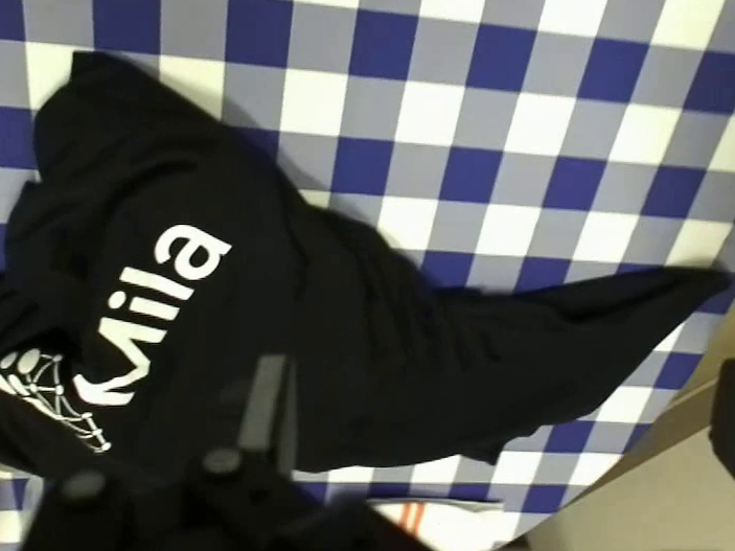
The distance between the lens and the soft black fabric shirt near x=274, y=307 is 542 millimetres.
Between the point at x=429, y=213 and the point at x=148, y=15, the one that comes first in depth is the point at x=148, y=15.
Taking depth into account, the soft black fabric shirt near x=274, y=307 and the point at x=485, y=239 are 174 millimetres apart.
In this image, the depth of the point at x=675, y=82 is roughly 544 millimetres.
Looking through the camera, the point at x=695, y=178 is about 590 millimetres away.
Measured point to point, the point at x=466, y=173 and the point at x=429, y=213 are 41 millimetres apart.
From the lens, the point at x=471, y=268 is about 610 millimetres away.
